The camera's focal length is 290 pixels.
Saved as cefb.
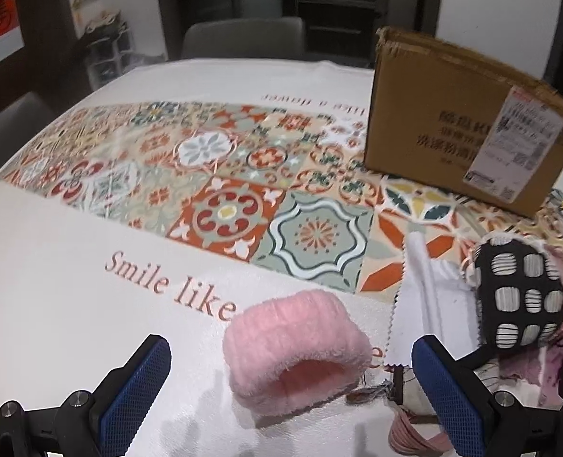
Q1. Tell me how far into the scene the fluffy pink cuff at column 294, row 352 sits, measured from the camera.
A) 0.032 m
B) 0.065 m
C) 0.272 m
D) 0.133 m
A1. D

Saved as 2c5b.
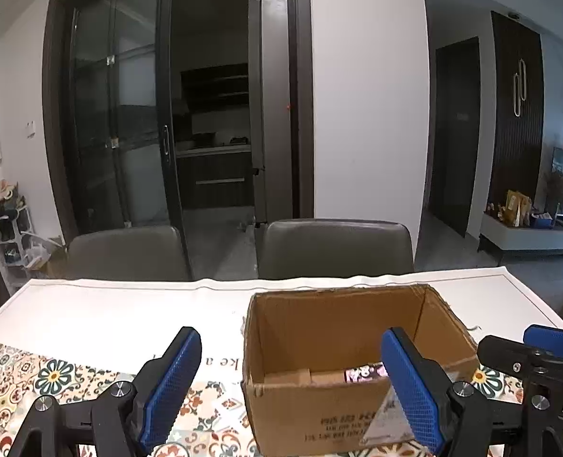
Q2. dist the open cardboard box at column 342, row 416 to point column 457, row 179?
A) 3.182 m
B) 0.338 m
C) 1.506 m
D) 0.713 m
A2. A

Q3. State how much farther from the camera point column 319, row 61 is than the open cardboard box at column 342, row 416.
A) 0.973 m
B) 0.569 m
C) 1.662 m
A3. A

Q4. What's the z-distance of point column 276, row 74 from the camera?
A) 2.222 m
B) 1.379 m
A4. B

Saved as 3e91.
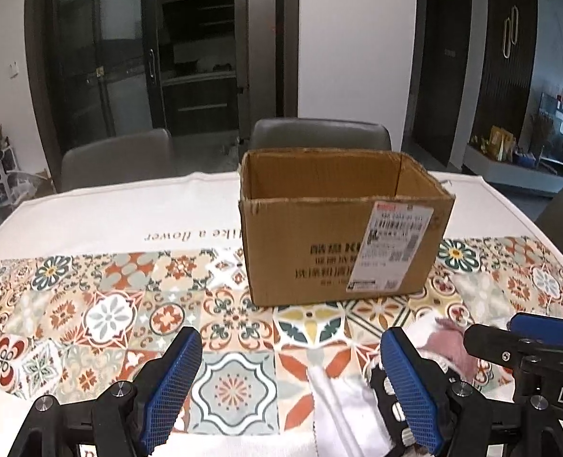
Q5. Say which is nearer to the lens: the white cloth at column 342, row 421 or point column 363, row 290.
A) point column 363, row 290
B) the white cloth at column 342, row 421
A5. B

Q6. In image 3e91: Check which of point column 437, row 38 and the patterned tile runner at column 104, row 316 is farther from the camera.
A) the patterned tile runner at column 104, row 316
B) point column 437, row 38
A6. B

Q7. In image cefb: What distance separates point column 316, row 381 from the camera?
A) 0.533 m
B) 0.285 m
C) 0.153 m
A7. C

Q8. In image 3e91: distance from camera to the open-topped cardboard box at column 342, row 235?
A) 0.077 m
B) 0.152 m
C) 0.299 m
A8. C

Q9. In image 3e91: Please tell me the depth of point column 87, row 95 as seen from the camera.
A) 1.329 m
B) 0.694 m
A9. A

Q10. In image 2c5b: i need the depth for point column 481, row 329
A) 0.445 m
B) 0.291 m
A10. A

